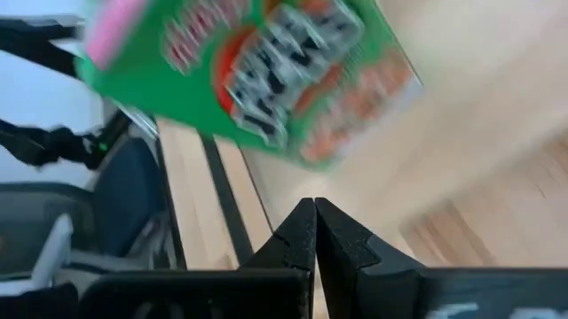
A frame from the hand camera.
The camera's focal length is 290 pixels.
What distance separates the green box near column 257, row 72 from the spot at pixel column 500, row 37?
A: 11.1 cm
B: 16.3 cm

A

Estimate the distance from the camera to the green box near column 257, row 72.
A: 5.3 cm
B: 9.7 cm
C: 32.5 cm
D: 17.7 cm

B

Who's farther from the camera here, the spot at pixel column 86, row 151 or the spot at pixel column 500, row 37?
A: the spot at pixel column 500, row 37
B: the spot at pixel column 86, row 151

B

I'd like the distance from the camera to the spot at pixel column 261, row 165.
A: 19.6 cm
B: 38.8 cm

A

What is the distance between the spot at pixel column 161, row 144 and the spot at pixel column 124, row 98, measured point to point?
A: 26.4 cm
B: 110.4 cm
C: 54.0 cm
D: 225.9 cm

C

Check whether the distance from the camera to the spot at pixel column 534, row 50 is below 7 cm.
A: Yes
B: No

B

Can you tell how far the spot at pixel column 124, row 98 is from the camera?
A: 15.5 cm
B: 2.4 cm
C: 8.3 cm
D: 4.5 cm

C

